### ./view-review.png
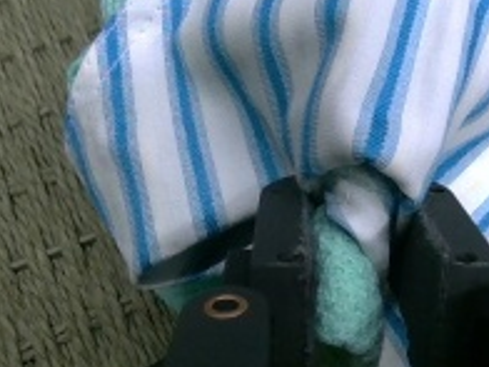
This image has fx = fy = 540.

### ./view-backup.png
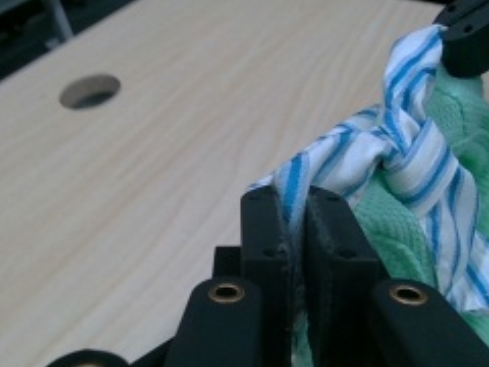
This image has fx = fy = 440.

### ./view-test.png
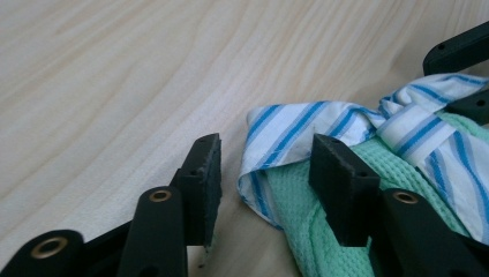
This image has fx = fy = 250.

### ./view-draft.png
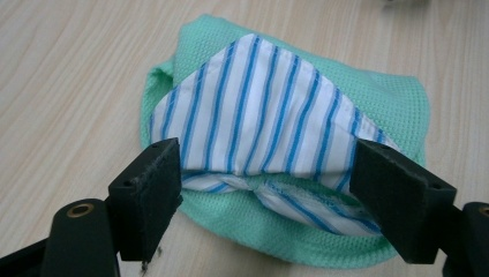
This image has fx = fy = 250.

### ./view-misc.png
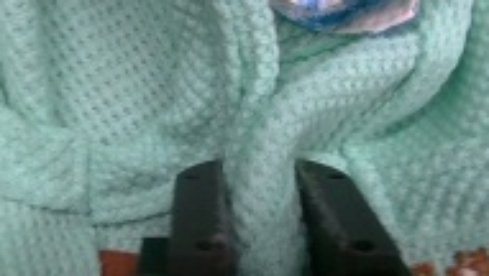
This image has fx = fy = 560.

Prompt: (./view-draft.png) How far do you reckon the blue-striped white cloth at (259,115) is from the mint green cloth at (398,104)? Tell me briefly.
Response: roughly 7.9 cm

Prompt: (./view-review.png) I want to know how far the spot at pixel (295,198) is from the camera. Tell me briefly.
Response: It's about 9.4 cm away.

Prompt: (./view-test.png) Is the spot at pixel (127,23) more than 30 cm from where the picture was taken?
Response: no

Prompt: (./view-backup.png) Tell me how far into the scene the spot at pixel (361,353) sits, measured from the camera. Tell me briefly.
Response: Somewhere near 7.6 cm.

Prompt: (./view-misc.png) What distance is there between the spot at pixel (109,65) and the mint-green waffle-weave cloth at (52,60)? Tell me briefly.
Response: Approximately 0.9 cm.

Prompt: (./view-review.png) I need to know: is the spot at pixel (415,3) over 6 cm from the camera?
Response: yes

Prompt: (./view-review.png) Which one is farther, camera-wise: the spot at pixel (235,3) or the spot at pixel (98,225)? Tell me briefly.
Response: That would be the spot at pixel (98,225).

